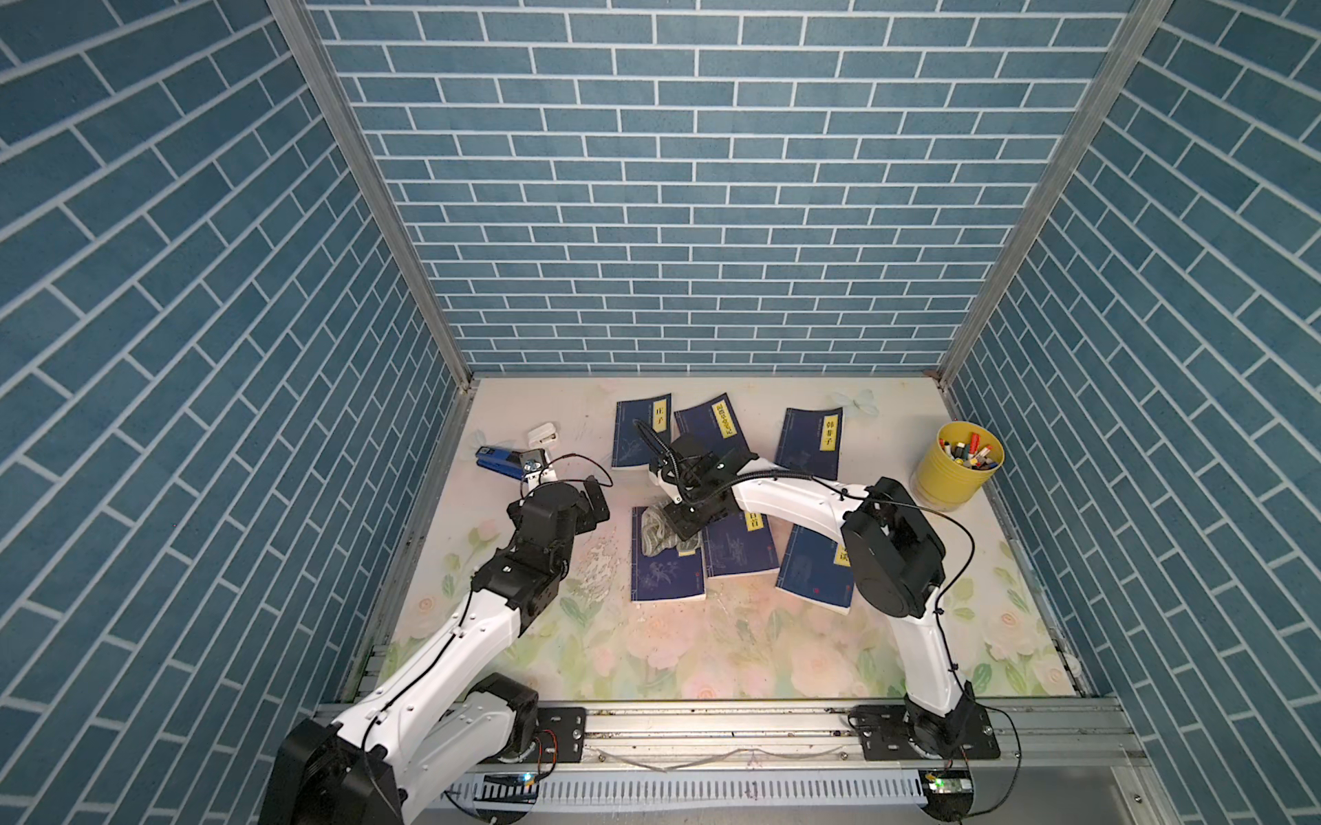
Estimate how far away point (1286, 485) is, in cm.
56.3
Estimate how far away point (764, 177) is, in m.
0.90
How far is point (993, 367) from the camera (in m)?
1.09
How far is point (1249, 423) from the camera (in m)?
0.60
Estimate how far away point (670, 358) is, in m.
1.24
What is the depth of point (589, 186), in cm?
91.5
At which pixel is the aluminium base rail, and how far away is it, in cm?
(1081, 742), 76.0 cm
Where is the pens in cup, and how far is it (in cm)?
(973, 454), 95.5 cm
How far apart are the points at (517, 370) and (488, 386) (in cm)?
7.8
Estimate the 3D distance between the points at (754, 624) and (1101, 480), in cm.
60.6
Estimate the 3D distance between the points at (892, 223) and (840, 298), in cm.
18.2
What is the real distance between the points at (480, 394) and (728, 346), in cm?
60.4
